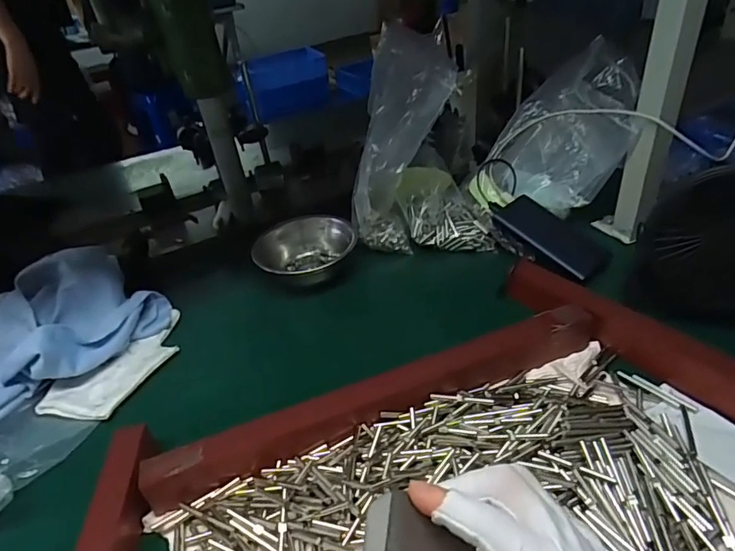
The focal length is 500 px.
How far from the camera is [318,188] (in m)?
0.815

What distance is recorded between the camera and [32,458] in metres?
0.446

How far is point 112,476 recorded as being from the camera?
379mm

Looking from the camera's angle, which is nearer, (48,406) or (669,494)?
(669,494)

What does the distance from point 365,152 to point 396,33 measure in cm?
13.8

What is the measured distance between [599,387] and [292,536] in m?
0.277

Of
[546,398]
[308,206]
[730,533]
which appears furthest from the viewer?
[308,206]

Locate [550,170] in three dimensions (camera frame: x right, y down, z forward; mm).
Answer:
(235, -135, 642)

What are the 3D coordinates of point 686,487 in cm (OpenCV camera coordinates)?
(21.7, 14.4, 34.0)

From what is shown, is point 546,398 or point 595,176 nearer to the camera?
point 546,398

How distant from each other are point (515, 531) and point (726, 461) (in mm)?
247

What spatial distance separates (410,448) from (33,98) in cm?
170.3

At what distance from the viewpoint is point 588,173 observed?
0.608m

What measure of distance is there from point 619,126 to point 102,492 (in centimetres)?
59.6

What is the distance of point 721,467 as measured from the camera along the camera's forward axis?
0.351m

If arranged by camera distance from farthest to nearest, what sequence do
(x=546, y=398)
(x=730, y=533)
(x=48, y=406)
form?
(x=48, y=406)
(x=546, y=398)
(x=730, y=533)

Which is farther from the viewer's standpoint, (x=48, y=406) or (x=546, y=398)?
(x=48, y=406)

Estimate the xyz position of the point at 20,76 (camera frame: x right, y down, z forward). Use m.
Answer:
(-1.056, -0.605, 1.519)

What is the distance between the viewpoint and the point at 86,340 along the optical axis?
523mm

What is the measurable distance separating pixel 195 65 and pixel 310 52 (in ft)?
7.110

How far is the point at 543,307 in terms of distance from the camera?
0.503 m

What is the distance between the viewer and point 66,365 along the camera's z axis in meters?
0.495

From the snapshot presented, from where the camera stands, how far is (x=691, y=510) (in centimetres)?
32.8
